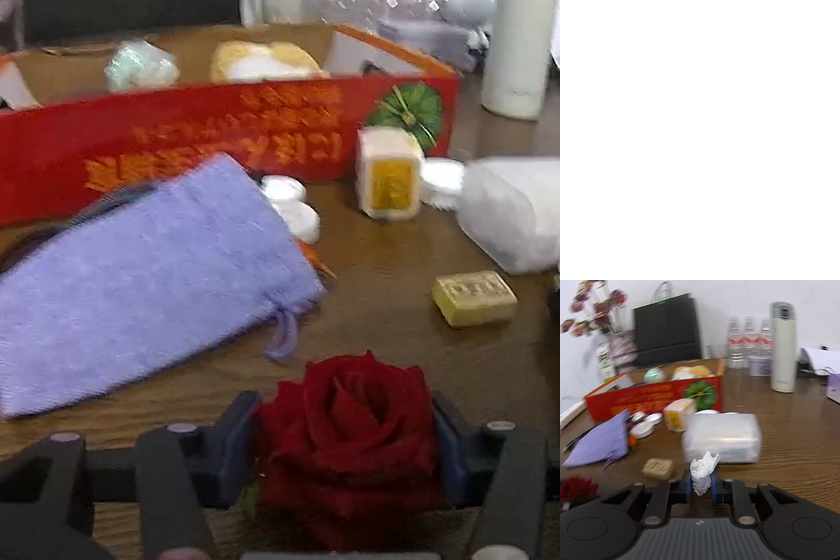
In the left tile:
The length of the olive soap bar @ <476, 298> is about thirty-six millimetres.
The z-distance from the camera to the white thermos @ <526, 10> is four hundred forty-six millimetres.
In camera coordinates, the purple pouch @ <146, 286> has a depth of two hundred sixteen millimetres.
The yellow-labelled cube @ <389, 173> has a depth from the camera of two hundred eighty-eight millimetres.
